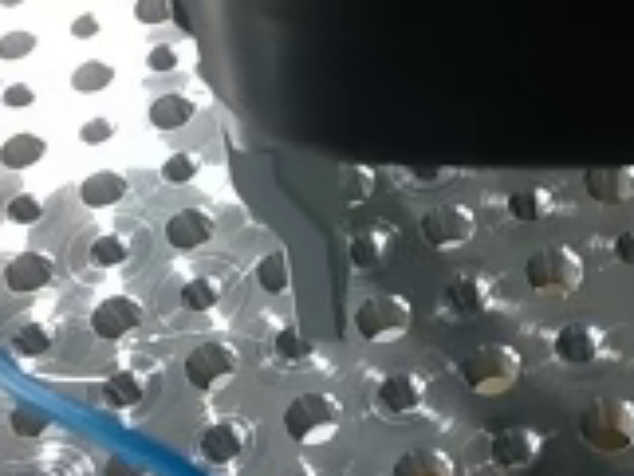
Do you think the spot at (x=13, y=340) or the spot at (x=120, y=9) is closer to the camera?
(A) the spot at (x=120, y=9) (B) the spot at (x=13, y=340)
(B) the spot at (x=13, y=340)
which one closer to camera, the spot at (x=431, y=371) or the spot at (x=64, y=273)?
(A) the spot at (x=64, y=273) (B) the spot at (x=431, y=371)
(B) the spot at (x=431, y=371)
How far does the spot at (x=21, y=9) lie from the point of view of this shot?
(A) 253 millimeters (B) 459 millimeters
(A) 253 millimeters
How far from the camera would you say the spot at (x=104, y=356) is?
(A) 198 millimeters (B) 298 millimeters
(A) 198 millimeters
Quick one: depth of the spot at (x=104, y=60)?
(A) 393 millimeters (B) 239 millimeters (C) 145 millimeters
(B) 239 millimeters
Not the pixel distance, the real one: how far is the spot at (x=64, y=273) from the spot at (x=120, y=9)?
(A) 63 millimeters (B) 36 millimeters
(A) 63 millimeters
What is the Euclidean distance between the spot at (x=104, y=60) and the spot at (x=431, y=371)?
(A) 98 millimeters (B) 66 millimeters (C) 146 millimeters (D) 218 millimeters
(A) 98 millimeters
